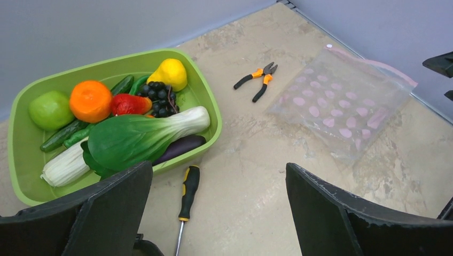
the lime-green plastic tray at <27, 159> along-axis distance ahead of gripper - 14.5 cm
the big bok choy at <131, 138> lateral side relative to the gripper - left
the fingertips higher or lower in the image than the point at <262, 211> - higher
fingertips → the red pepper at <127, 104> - 34.8 cm
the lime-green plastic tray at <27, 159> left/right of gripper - left
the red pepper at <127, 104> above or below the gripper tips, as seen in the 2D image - above
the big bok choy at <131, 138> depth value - 35.5 cm
